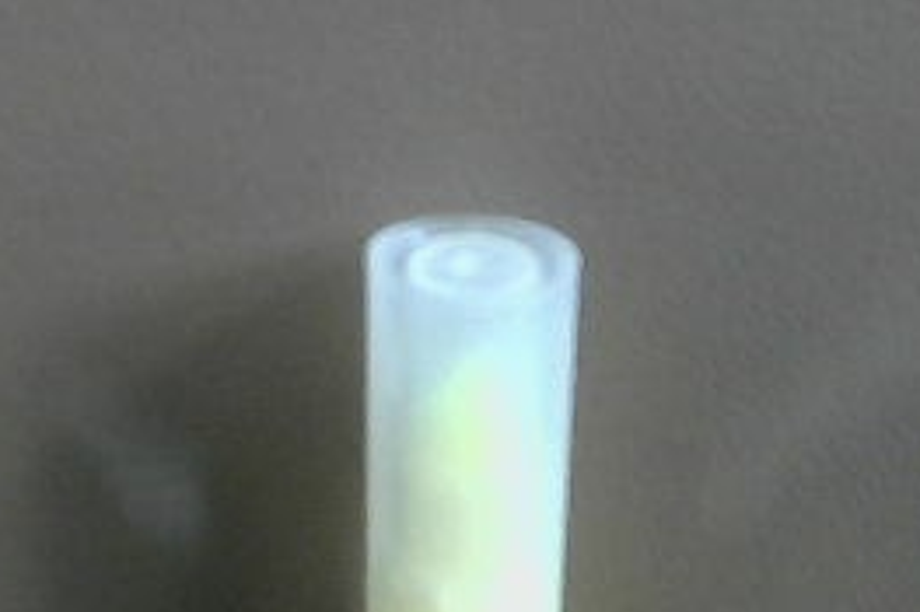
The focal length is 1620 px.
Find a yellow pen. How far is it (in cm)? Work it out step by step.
Pixel: (466, 606)
Edge pixels: (365, 569), (564, 571)
Span in pixels = sqrt((564 - 365)^2 + (571 - 569)^2) = 199 px
Real span: about 1.6 cm
Distance from the camera = focal length * real span / span in pixels = 1620 * 1.6 / 199 = 13.0 cm
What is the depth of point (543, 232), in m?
0.128
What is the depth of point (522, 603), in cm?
12.6
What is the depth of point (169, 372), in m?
0.134
